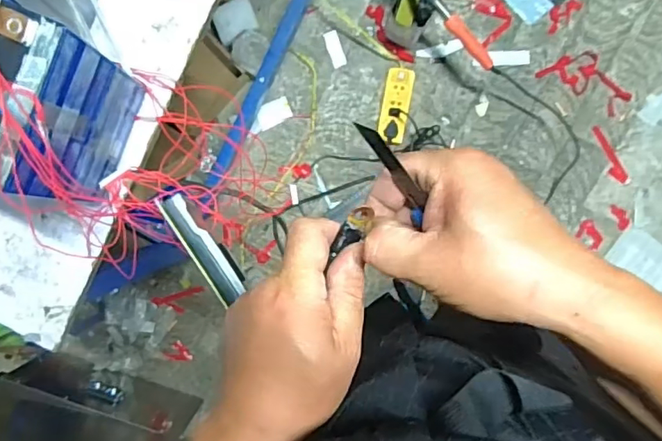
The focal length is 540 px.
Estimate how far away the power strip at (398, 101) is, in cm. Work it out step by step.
Edges: (403, 66), (389, 143)
Real span ≈ 18.9 cm
Span in pixels = √((403 - 389)² + (143 - 66)²) = 78 px
Depth = focal length × real span / span in pixels = 540 × 18.9 / 78 = 130.8 cm
